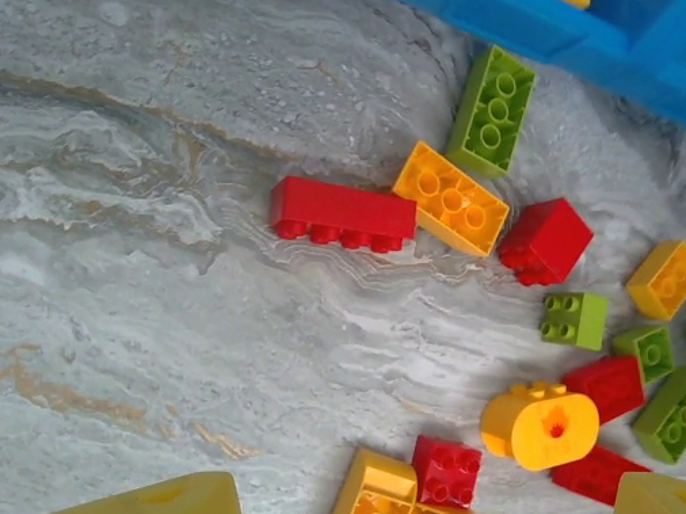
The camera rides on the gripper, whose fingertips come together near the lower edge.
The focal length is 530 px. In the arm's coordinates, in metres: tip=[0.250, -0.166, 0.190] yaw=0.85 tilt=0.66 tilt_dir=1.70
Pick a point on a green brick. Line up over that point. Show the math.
Green brick: at (491, 113)
Where the gripper would land: (255, 389)
Offset right in the picture ≈ 0.120 m
Offset up in the picture ≈ 0.145 m
Picture right, in the arm's axes = (cos(yaw), sin(yaw)) = (cos(0.85), sin(0.85)) = (0.660, 0.751)
Picture up, in the arm's axes = (-sin(yaw), cos(yaw)) = (-0.751, 0.660)
Move = offset right · picture right + offset up · picture up = 0.120 · (0.660, 0.751) + 0.145 · (-0.751, 0.660) = (-0.030, 0.186) m
New position = tip + move = (0.250, -0.166) + (-0.030, 0.186) = (0.220, 0.020) m
Distance to move = √((-0.030)² + 0.186²) = 0.188 m
Lined up before moving (within 0.02 m)? 0.188 ≥ 0.02, so no
